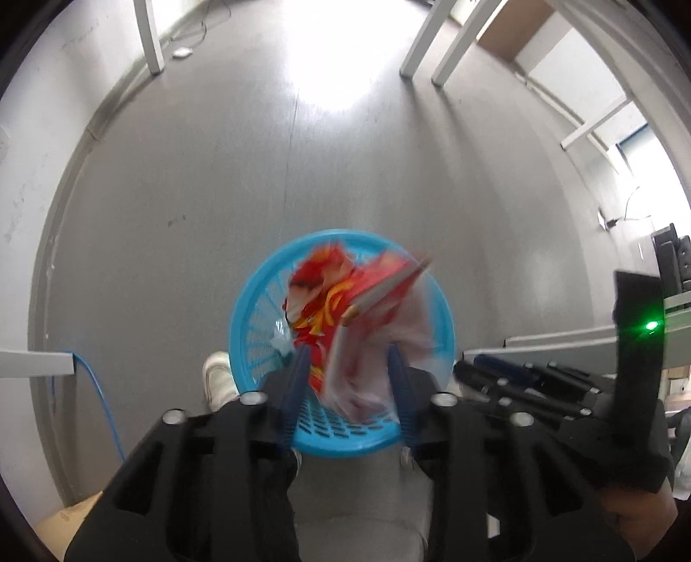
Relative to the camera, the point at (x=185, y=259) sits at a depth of 47.2 cm.
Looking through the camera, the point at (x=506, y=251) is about 67.3 cm away.
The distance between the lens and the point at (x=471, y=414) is 7.2 cm.
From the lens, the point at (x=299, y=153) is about 58.5 cm away.
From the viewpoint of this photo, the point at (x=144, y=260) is 44.8 cm away.
